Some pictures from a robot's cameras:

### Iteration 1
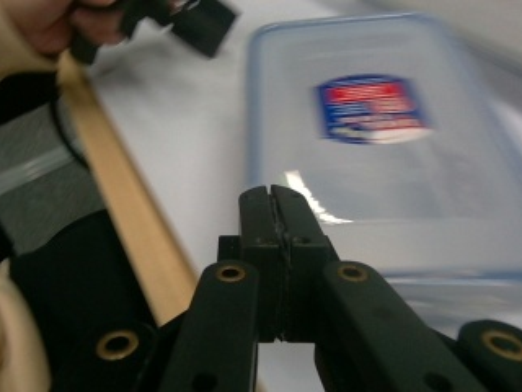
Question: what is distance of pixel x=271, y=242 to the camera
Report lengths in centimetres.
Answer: Pixel x=271, y=242 sits about 8.0 cm away.

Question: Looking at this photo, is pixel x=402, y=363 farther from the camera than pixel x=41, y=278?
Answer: nope

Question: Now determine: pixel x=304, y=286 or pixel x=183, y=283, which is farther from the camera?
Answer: pixel x=183, y=283


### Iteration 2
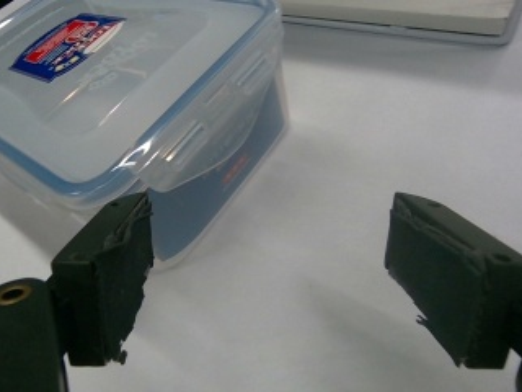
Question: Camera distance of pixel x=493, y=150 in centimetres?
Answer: Somewhere near 17.2 cm.

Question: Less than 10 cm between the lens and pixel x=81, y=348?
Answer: yep


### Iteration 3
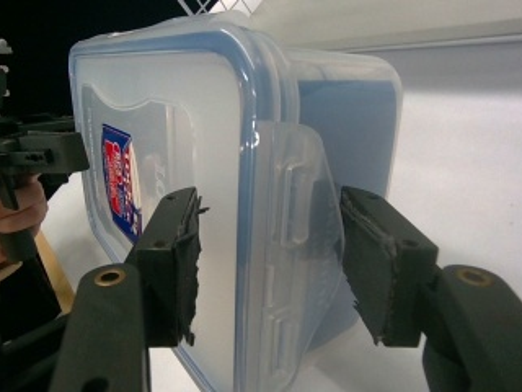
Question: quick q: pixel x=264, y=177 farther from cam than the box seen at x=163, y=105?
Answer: nope

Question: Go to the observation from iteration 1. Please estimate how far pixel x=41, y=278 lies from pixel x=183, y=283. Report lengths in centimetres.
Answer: About 17.8 cm apart.

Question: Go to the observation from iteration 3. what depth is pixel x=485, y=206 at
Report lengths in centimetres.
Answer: It's about 17.1 cm away.

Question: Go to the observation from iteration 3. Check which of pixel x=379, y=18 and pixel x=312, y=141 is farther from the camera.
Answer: Pixel x=379, y=18, by depth.

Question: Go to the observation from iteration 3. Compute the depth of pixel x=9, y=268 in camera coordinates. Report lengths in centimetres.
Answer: I'd estimate 29.3 cm.

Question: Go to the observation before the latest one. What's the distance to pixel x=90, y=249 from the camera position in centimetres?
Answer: Around 6.7 cm.

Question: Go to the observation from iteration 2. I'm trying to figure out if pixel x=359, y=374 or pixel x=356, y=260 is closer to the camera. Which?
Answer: Looks like pixel x=359, y=374.

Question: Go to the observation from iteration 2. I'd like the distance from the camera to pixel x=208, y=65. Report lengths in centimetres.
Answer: Its depth is about 14.0 cm.

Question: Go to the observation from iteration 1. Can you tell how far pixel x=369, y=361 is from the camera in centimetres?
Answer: The depth is 5.3 cm.

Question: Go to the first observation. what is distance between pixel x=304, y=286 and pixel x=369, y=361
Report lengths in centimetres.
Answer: About 2.7 cm, straight-line.

